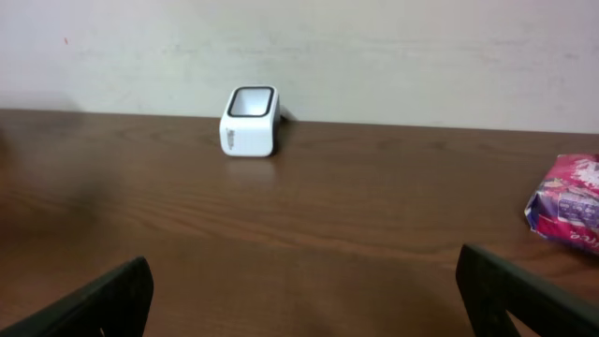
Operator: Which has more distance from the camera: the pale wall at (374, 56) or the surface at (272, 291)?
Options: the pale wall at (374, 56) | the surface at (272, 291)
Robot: the pale wall at (374, 56)
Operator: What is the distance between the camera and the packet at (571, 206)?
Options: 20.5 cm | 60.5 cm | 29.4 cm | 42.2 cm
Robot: 29.4 cm
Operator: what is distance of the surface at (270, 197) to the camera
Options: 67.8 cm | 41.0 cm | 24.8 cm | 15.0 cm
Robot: 41.0 cm
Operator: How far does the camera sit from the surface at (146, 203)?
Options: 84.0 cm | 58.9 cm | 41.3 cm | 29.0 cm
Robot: 41.3 cm
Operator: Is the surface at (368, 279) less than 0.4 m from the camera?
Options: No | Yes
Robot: Yes
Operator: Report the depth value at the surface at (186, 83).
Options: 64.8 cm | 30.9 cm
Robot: 64.8 cm
